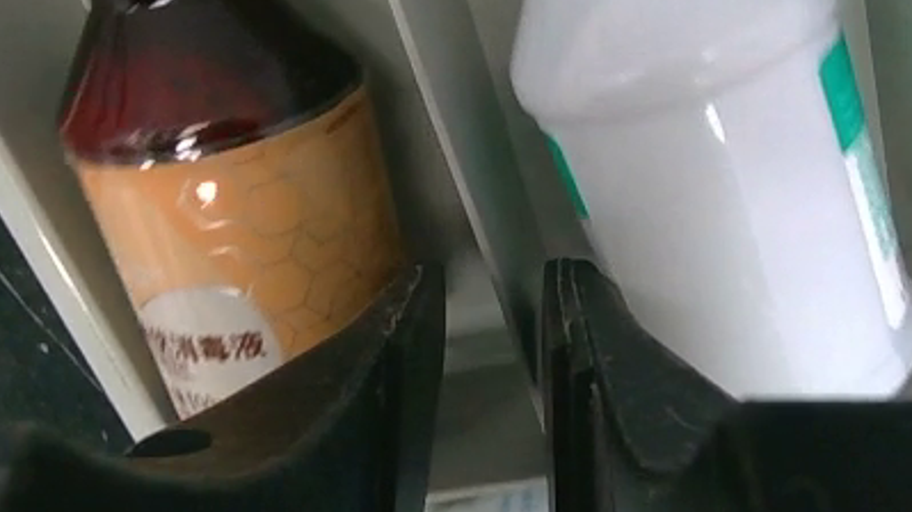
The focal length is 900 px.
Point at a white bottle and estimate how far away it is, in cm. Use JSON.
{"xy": [684, 74], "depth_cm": 11.2}
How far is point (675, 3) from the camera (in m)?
0.111
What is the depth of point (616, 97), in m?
0.116
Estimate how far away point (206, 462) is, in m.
0.040
